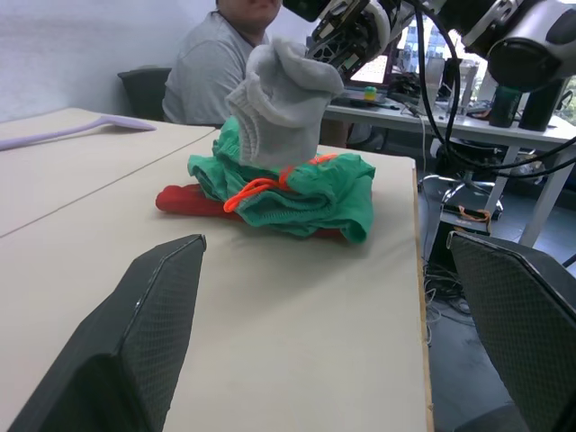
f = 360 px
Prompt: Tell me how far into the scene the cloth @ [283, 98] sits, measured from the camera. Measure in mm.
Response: 271 millimeters

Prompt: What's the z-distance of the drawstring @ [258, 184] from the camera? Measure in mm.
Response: 354 millimeters

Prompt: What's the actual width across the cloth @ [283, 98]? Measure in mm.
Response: 72 millimeters

